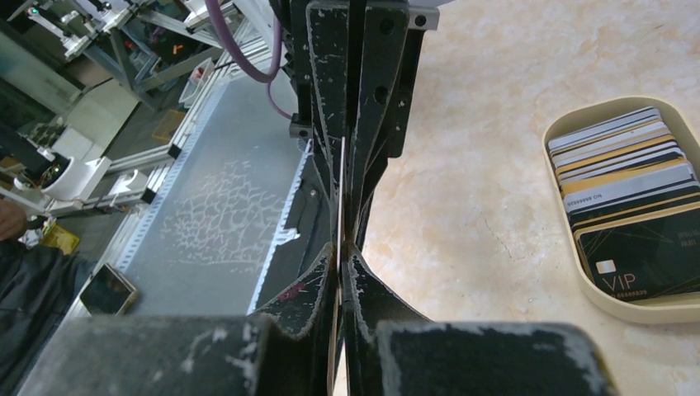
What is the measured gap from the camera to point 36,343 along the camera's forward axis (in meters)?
0.833

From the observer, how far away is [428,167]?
437mm

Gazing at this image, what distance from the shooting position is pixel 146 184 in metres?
0.782

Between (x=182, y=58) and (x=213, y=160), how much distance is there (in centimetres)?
306.0

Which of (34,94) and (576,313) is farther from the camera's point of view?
(34,94)

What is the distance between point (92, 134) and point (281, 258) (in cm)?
440.0

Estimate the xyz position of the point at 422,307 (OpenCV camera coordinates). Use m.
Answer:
(0.070, 0.104, 0.346)

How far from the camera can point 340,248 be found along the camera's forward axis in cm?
13.6

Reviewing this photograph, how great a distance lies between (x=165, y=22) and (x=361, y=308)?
3.326 metres

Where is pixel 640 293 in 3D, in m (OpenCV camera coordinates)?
(0.209, 0.067, 0.253)

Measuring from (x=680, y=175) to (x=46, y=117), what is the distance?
5416 millimetres

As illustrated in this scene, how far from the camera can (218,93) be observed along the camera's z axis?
2.909 ft

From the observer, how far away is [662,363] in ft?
0.790

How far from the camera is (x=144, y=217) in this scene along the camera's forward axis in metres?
0.720

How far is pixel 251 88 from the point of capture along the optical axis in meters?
0.808

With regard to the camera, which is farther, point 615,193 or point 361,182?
point 615,193

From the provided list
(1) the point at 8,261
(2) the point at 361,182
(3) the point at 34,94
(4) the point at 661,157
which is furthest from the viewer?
(3) the point at 34,94
